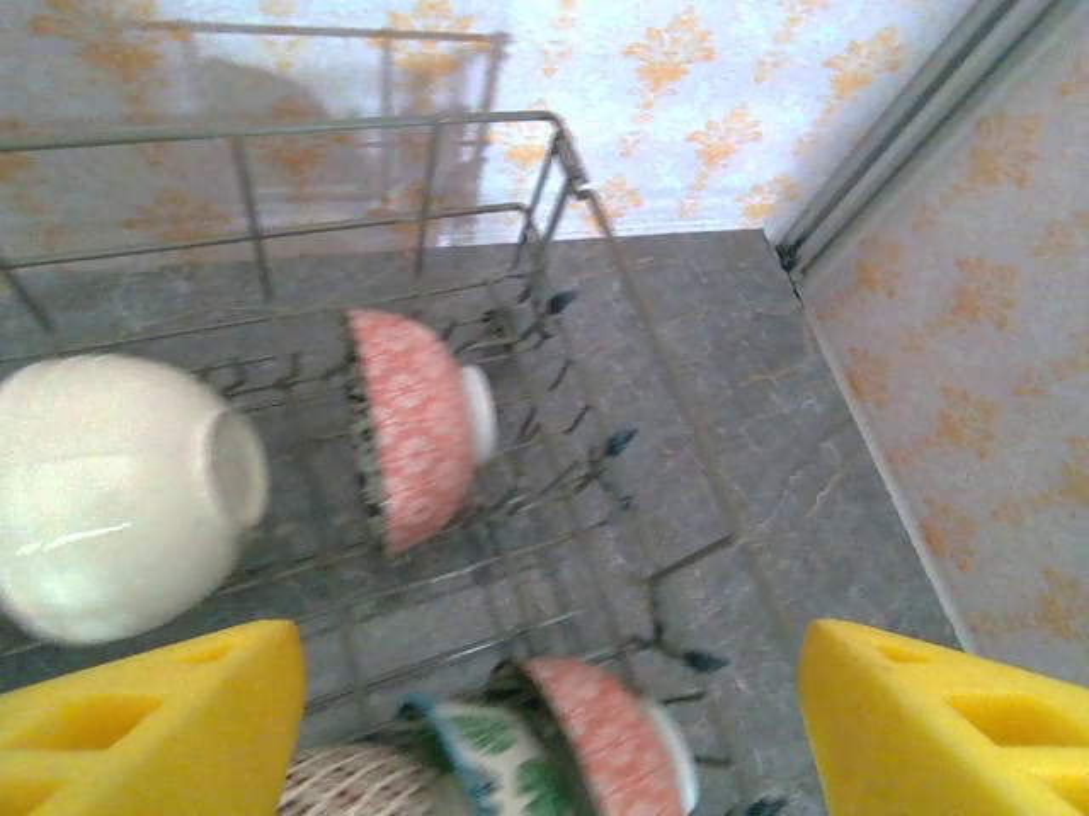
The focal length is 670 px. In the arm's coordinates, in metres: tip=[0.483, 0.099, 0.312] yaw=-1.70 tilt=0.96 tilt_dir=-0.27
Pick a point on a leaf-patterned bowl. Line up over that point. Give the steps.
Leaf-patterned bowl: pixel (501, 764)
Spot straight below the gripper: (458, 714)
Offset right in the image ≈ 0.014 m
Offset up in the image ≈ -0.015 m
Image right, in the arm's axes = (cos(yaw), sin(yaw)) = (cos(-1.70), sin(-1.70)) = (-0.129, -0.992)
Image up, in the arm's axes = (-sin(yaw), cos(yaw)) = (0.992, -0.129)
Move = offset right * image right + offset up * image up = 0.014 * (-0.129, -0.992) + (-0.015) * (0.992, -0.129) = (-0.017, -0.012) m
Goal = tip + move = (0.483, 0.099) + (-0.017, -0.012) = (0.466, 0.087) m
Distance to move = sqrt((-0.017)^2 + (-0.012)^2) = 0.021 m
Lined up before the move (within 0.02 m)? 0.021 >= 0.02, so no
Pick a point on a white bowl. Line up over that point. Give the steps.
White bowl: pixel (133, 476)
Spot straight below the gripper: (458, 714)
Offset right in the image ≈ -0.119 m
Offset up in the image ≈ 0.072 m
Image right, in the arm's axes = (cos(yaw), sin(yaw)) = (cos(-1.70), sin(-1.70)) = (-0.129, -0.992)
Image up, in the arm's axes = (-sin(yaw), cos(yaw)) = (0.992, -0.129)
Move = offset right * image right + offset up * image up = -0.119 * (-0.129, -0.992) + 0.072 * (0.992, -0.129) = (0.087, 0.109) m
Goal = tip + move = (0.483, 0.099) + (0.087, 0.109) = (0.570, 0.208) m
Distance to move = sqrt(0.087^2 + 0.109^2) = 0.139 m
Lined up before the move (within 0.02 m)? 0.139 >= 0.02, so no
